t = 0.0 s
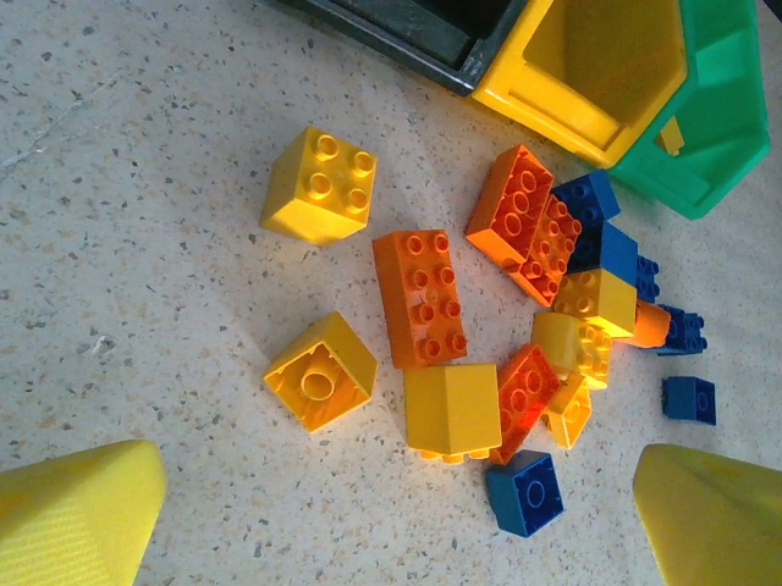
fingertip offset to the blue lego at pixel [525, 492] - 6.5 cm right, then 12.5 cm down, then 10.0 cm forward.
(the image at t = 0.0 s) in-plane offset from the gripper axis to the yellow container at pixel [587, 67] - 13.0 cm right, then 6.3 cm up.
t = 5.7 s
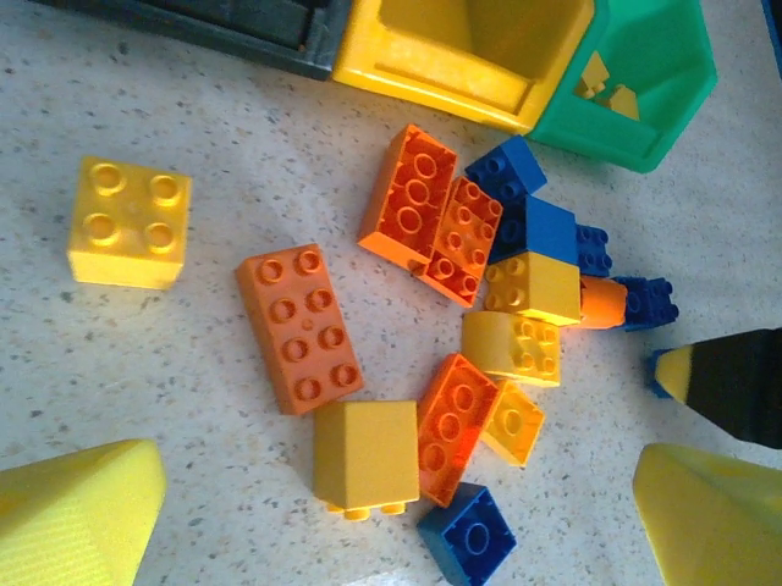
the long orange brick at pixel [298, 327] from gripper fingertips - 10.3 cm.
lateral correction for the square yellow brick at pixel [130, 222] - 8.3 cm left.
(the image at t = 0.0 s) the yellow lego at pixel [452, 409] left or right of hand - Right.
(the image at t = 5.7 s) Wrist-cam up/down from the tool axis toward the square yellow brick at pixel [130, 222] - Up.
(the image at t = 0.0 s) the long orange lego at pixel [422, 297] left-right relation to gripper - Right.
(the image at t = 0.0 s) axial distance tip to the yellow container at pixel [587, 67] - 29.8 cm.
